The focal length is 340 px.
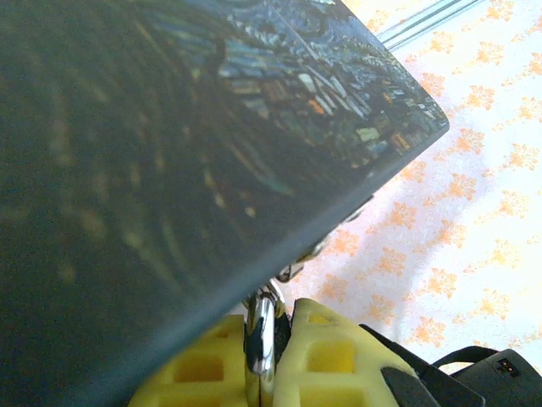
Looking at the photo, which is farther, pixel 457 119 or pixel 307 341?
pixel 457 119

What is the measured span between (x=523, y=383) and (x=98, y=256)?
0.783ft

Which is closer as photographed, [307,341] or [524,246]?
[307,341]

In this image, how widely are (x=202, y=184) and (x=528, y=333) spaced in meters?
0.74

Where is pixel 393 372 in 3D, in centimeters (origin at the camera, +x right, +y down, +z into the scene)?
(2.2, 3.1, 6.1)

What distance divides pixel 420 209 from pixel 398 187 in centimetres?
6.0

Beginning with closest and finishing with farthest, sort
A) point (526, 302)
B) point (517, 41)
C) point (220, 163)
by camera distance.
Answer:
point (220, 163) → point (526, 302) → point (517, 41)

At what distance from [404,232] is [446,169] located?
5.88 inches

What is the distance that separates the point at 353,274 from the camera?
26.54 inches

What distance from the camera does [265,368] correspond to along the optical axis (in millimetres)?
64

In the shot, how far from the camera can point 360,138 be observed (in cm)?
8.4

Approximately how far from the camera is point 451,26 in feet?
2.34

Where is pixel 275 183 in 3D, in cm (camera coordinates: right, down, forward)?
(0.1, -0.4, 6.6)

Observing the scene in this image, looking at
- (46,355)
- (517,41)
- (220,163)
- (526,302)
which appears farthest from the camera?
(517,41)

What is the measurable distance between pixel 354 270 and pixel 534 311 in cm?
31.1

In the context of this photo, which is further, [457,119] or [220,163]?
[457,119]

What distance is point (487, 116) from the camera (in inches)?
26.32

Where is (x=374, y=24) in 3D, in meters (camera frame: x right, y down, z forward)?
(0.207, -0.356, 0.674)

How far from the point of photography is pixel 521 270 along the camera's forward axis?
0.61 metres

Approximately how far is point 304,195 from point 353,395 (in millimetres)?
37

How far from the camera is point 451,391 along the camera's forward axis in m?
0.14

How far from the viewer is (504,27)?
68.8 cm

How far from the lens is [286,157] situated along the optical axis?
7.0cm
